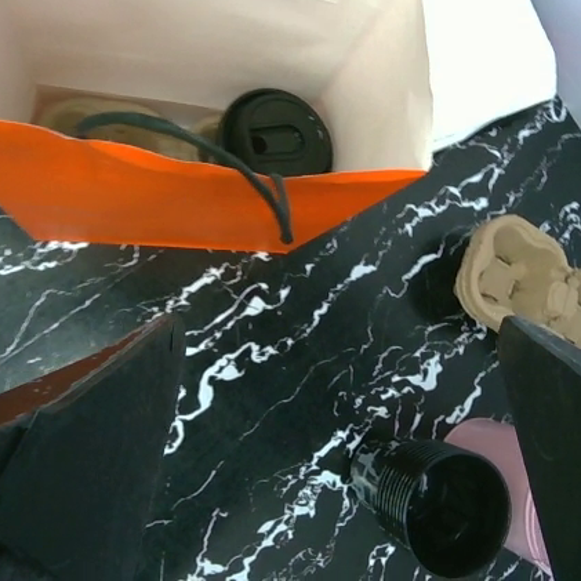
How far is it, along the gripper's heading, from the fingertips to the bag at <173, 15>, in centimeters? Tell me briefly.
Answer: Looks like 23.8 centimetres.
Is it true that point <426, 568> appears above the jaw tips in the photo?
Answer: No.
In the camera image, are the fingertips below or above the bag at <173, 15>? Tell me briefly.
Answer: In the camera image, the fingertips are below the bag at <173, 15>.
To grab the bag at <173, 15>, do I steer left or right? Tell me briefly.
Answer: Hmm, left.
